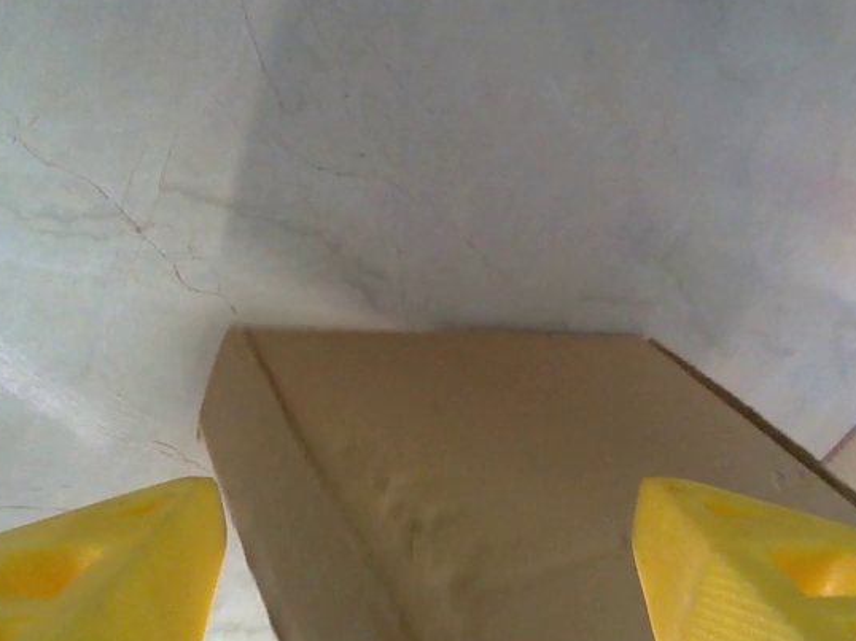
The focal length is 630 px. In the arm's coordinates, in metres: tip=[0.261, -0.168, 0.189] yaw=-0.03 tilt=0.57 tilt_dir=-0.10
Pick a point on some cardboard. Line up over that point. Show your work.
Cardboard: at (428, 489)
Where the gripper would land: (163, 184)
Gap right in the image ≈ 0.039 m
Gap up in the image ≈ -0.074 m
Image right, in the arm's axes = (cos(yaw), sin(yaw)) = (cos(-0.03), sin(-0.03)) = (1.000, -0.030)
Image up, in the arm's axes = (-sin(yaw), cos(yaw)) = (0.030, 1.000)
Move = gap right × image right + gap up × image up = 0.039 × (1.000, -0.030) + (-0.074) × (0.030, 1.000) = (0.037, -0.075) m
Goal = tip + move = (0.261, -0.168) + (0.037, -0.075) = (0.298, -0.243) m
Length of the move = √(0.037² + (-0.075)²) = 0.084 m
Lined up already (within 0.02 m)? 0.084 ≥ 0.02, so no
